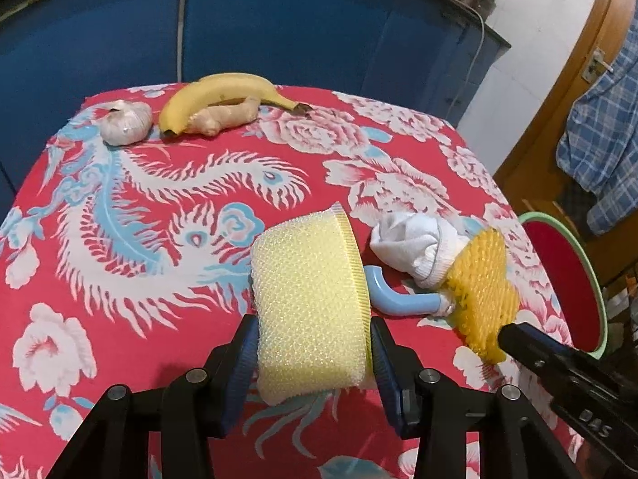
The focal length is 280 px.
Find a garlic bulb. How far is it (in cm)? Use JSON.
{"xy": [127, 122], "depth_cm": 18.8}
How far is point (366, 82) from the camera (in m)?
0.644
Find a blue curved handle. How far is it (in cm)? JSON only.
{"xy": [386, 300], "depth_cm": 15.9}
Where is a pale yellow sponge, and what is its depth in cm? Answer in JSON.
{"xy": [308, 278], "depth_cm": 12.3}
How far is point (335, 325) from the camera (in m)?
0.113
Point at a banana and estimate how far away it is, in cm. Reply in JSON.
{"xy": [213, 89], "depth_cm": 24.3}
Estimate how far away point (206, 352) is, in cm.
13.2
